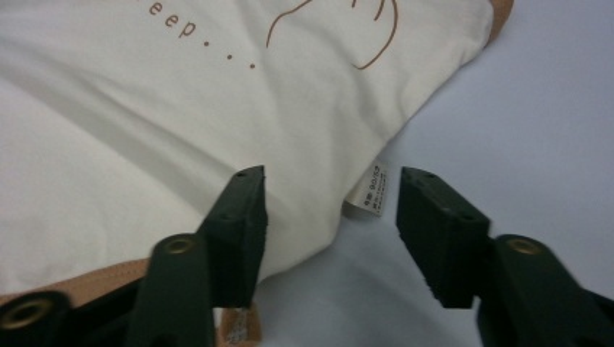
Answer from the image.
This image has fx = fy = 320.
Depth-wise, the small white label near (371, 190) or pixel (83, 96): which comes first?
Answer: Closer: the small white label near (371, 190)
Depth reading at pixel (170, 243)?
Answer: I'd say 6.7 cm.
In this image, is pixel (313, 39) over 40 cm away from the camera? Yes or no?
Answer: no
